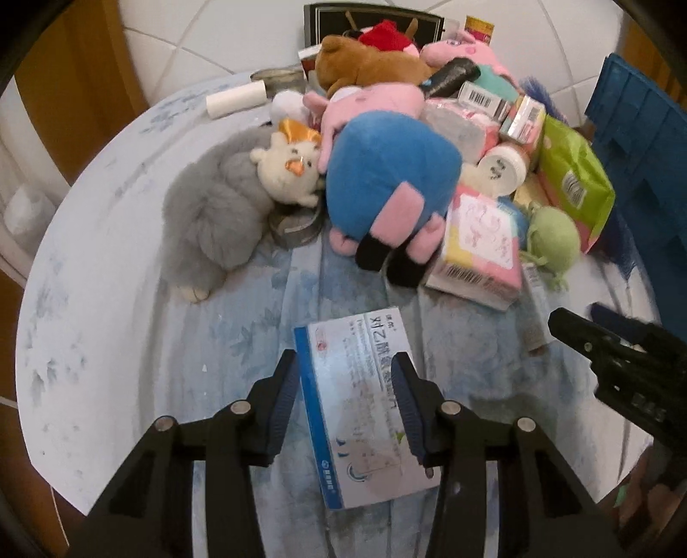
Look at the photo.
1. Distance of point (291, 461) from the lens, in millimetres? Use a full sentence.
Point (291, 461) lies at roughly 140 mm from the camera.
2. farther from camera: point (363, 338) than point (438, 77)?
no
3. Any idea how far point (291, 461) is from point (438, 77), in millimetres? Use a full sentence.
The distance separating point (291, 461) and point (438, 77) is roughly 412 mm.
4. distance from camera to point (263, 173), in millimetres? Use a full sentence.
Seen from the camera, point (263, 173) lies at a depth of 167 mm.
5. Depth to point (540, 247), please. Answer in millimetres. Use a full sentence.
The camera depth at point (540, 247) is 191 mm.
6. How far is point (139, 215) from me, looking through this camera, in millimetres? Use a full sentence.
Point (139, 215) appears at a camera distance of 232 mm.
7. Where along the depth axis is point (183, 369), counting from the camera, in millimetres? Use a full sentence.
Measured from the camera, point (183, 369) is 163 mm away.
